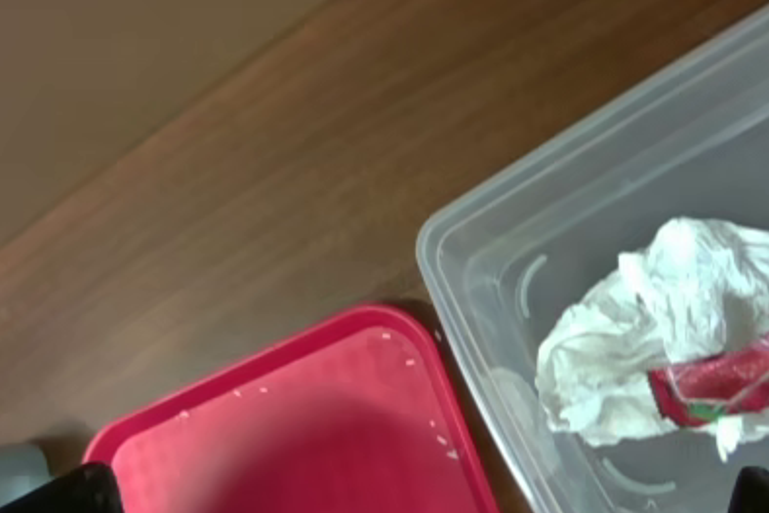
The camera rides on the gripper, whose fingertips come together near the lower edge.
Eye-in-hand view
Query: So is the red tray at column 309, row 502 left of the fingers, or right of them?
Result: I'm going with left.
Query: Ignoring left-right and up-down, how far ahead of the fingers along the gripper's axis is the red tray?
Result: Around 238mm forward.
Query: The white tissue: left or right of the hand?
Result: Right, as far as I can tell.
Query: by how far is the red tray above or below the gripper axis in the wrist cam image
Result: It's 242mm down.
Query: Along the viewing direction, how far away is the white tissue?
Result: About 318mm from the camera.
